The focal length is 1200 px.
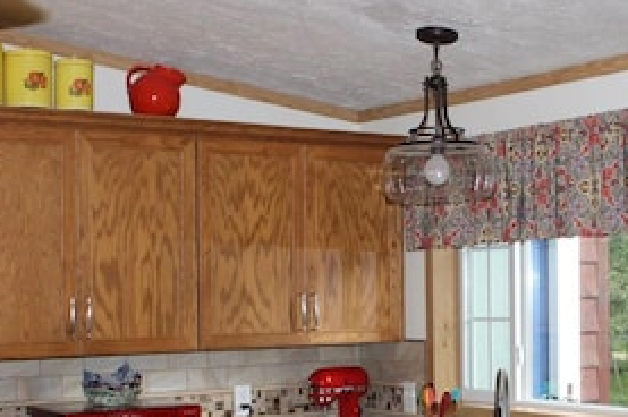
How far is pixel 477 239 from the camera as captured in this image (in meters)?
4.22

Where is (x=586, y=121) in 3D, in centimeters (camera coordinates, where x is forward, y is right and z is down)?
(377, 86, -28)

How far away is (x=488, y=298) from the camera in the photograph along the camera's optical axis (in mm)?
4457

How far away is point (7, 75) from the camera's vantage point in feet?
13.4

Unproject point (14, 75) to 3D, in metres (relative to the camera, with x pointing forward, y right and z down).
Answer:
(4.07, -0.96, -0.42)

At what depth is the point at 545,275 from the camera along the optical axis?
13.9 ft

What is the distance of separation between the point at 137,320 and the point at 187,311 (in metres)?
0.18

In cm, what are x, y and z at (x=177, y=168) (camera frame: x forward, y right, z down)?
(422, -46, -13)

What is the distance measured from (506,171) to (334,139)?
72cm

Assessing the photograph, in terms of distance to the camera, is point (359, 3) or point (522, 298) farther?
point (522, 298)

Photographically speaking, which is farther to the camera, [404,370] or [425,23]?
[404,370]

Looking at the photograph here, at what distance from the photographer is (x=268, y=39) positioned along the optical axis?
3.97 meters

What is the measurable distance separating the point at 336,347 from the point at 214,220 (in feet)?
3.01

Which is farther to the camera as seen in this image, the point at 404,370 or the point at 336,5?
the point at 404,370

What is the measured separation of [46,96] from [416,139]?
1.25m

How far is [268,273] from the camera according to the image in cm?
437

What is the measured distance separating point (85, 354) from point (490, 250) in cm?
151

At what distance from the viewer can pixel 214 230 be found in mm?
4271

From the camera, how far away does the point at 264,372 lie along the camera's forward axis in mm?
4693

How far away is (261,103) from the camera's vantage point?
4.72 m

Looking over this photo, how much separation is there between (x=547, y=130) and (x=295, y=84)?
3.44ft
